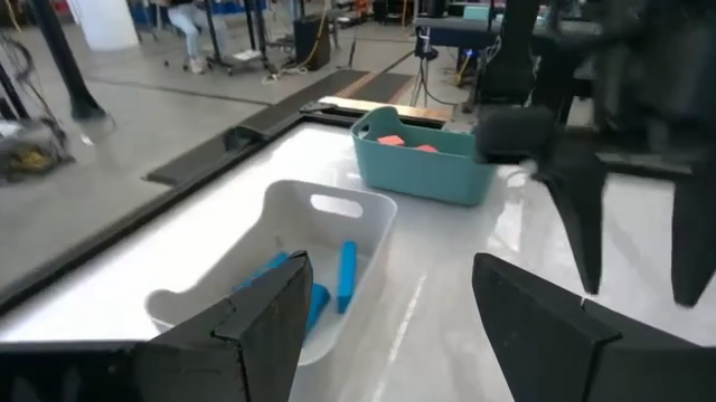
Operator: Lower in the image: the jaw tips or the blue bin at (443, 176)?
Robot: the jaw tips
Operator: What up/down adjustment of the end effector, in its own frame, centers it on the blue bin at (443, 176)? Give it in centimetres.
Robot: down by 7 cm
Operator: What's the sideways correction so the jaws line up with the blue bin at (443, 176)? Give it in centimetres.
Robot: right by 10 cm
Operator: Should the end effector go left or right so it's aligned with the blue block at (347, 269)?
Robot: left
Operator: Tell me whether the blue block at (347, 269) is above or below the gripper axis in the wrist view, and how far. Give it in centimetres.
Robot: down by 13 cm
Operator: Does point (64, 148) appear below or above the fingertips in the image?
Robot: above
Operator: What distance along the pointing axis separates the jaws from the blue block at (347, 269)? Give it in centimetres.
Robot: 22 cm
